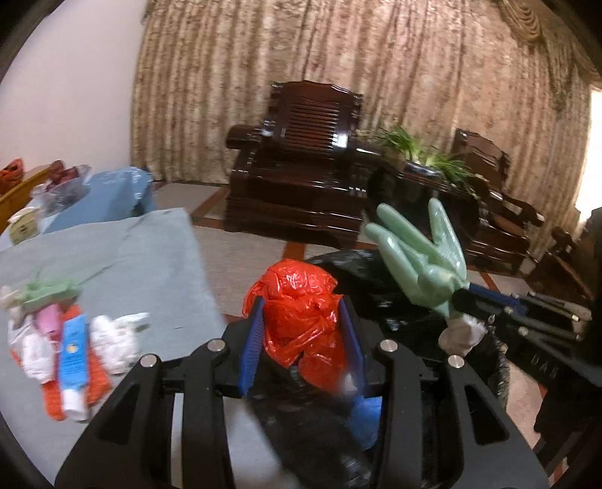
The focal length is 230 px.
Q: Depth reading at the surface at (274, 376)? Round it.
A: approx. 7 in
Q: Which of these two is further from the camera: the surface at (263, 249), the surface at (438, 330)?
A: the surface at (263, 249)
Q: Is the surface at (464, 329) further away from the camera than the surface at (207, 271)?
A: no
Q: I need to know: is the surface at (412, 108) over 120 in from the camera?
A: no
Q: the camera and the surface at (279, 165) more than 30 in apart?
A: yes
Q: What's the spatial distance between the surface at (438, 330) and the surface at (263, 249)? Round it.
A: approx. 42 in
